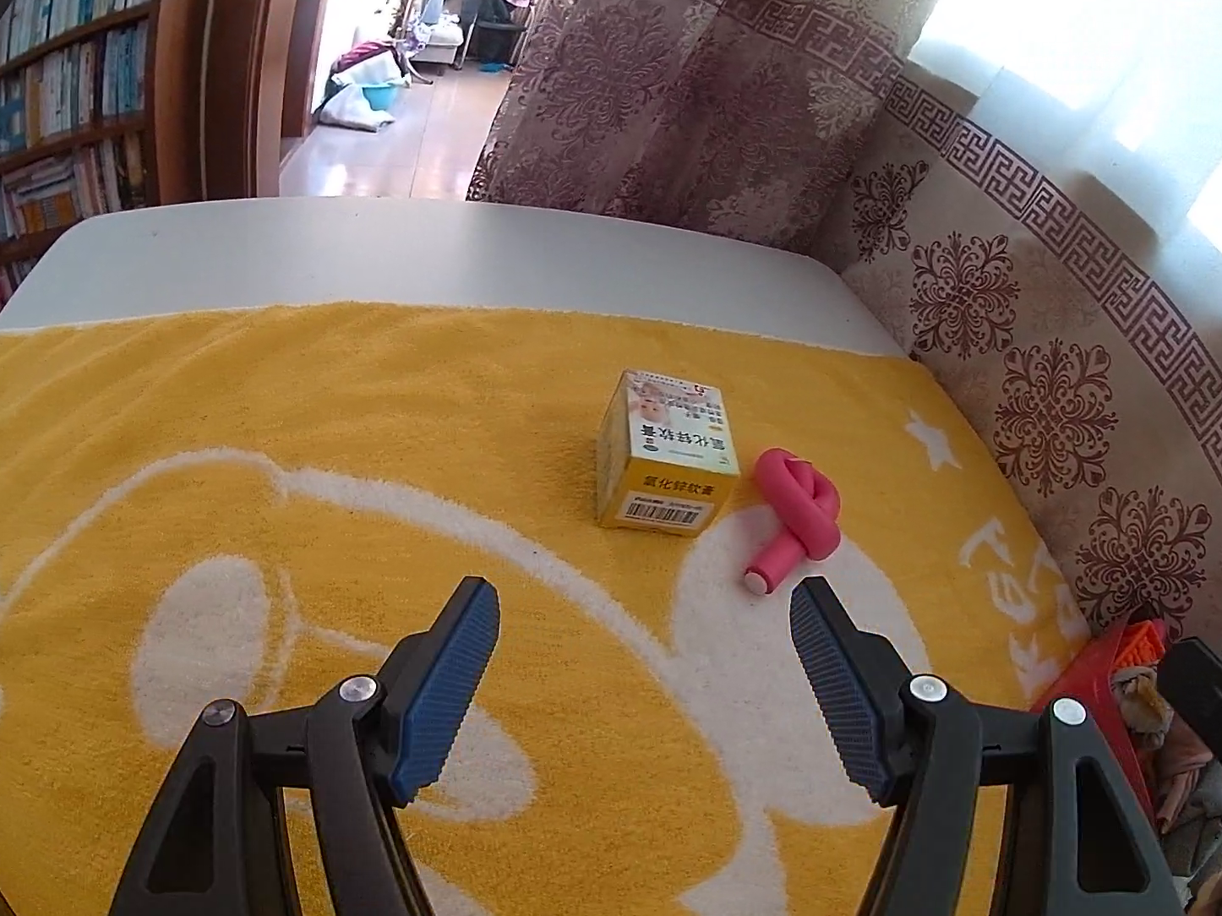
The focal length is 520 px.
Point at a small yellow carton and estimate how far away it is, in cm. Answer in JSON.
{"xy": [667, 453], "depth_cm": 19.0}
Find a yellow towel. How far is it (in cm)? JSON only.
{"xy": [202, 507], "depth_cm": 14.6}
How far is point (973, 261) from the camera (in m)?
0.367
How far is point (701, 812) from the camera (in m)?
0.146
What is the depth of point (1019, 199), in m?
0.308
